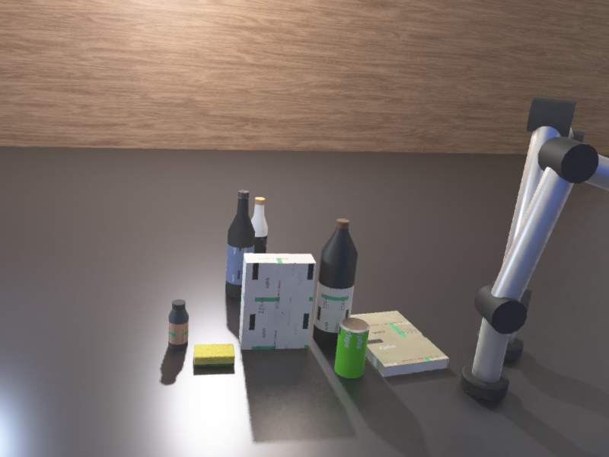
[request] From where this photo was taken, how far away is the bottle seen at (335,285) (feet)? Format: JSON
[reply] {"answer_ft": 4}
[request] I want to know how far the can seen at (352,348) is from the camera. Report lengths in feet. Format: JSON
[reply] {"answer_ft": 4}
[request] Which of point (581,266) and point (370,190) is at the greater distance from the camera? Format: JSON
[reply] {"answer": "point (370,190)"}
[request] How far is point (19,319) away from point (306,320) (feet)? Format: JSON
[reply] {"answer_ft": 2}
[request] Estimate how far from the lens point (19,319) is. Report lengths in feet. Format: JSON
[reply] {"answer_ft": 4}
